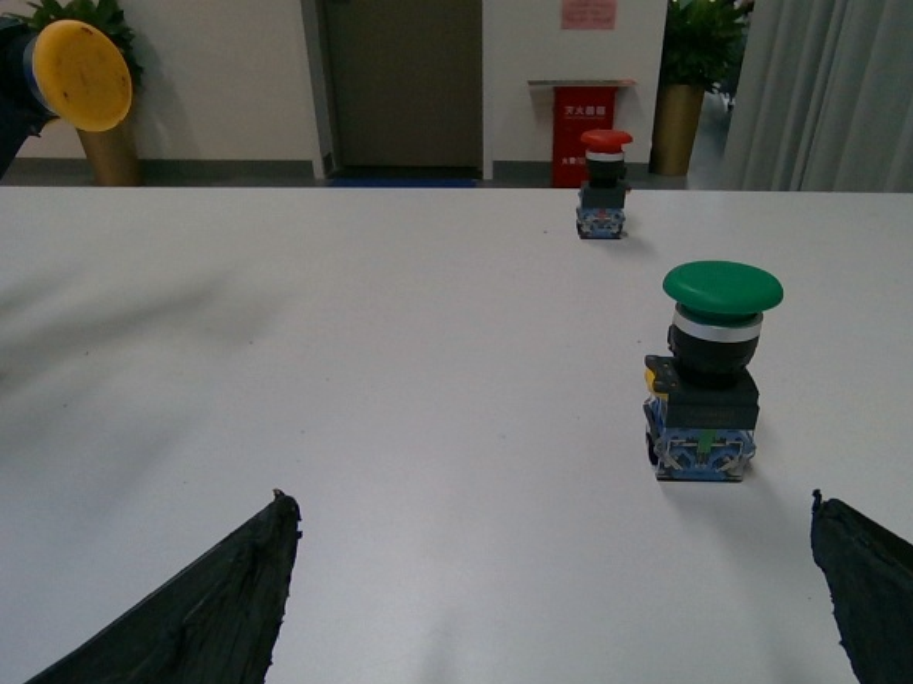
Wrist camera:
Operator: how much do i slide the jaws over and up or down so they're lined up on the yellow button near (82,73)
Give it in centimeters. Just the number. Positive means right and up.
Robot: [-17.4, 5.3]
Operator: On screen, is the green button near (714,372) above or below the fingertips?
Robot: above
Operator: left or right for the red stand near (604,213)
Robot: right
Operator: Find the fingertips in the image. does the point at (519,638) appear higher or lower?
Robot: lower
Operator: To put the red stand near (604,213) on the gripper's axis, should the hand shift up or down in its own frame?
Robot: down
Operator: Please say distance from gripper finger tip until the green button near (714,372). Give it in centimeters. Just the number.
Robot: 13.3
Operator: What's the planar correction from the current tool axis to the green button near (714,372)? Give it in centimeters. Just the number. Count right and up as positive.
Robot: [6.7, -3.5]
